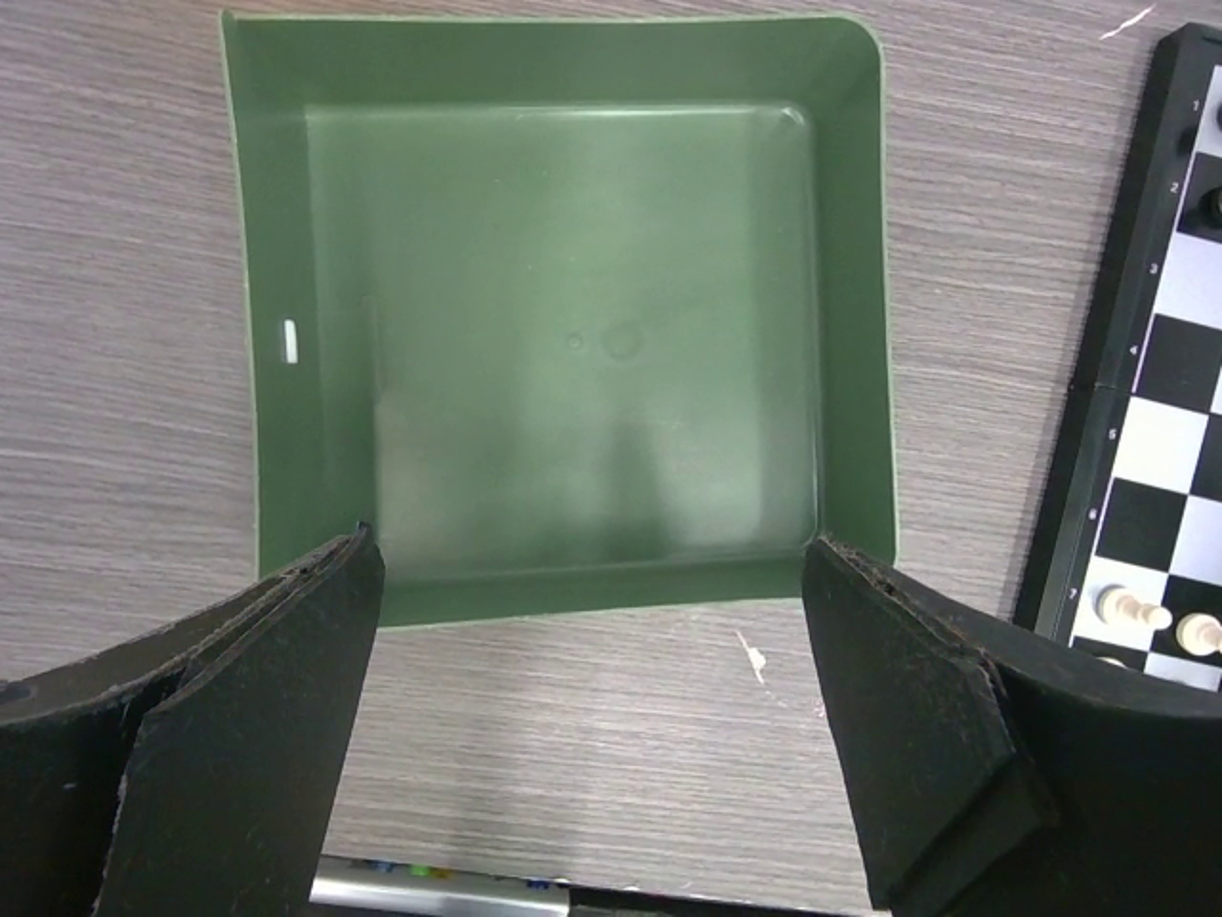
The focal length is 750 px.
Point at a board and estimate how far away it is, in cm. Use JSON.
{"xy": [1131, 514], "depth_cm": 28.6}
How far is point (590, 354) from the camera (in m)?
0.284
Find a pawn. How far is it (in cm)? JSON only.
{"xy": [1117, 606], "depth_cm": 28.5}
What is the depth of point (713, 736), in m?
0.296
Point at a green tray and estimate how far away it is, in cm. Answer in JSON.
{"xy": [566, 277], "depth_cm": 28.2}
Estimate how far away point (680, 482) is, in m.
0.289
